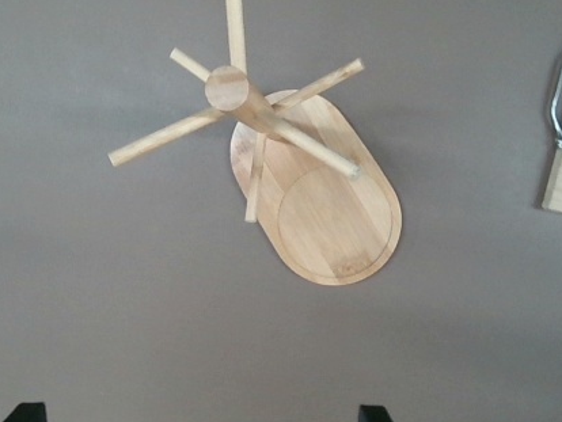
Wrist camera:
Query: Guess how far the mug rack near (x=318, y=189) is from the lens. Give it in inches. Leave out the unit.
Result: 22.1
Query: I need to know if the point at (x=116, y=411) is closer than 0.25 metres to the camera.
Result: no
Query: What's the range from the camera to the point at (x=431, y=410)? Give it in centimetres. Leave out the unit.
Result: 58.2
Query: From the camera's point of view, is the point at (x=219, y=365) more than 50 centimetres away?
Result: yes
